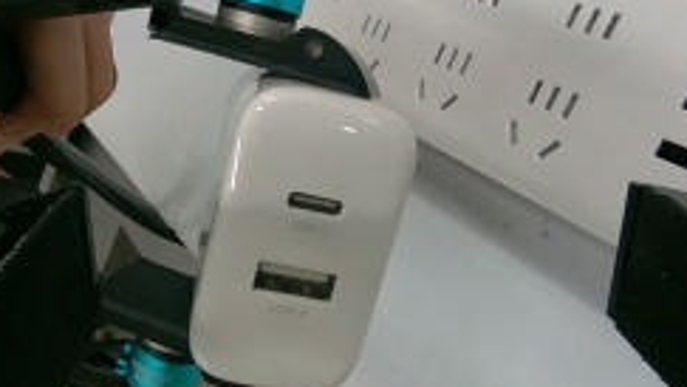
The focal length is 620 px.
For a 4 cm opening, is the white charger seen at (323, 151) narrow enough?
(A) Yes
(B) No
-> (A)
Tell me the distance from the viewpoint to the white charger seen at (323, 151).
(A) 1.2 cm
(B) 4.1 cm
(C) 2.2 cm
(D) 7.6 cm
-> (D)
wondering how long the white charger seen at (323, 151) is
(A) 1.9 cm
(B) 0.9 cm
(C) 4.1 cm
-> (C)
